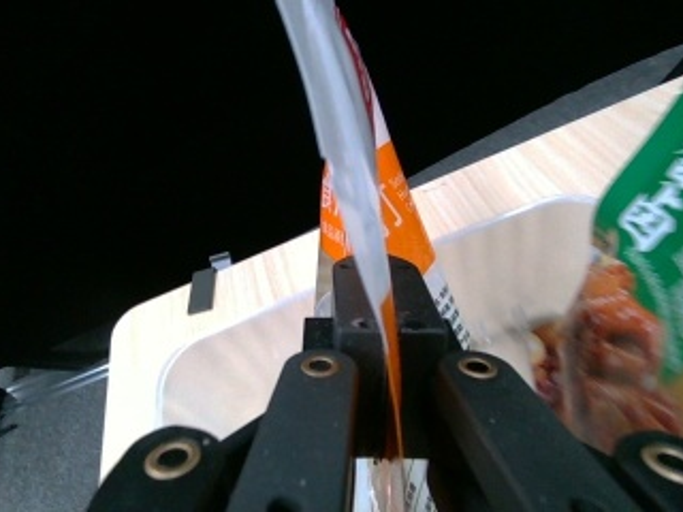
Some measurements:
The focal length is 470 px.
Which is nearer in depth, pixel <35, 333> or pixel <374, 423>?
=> pixel <374, 423>
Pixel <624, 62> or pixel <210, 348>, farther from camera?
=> pixel <624, 62>
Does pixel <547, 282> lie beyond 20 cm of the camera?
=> yes
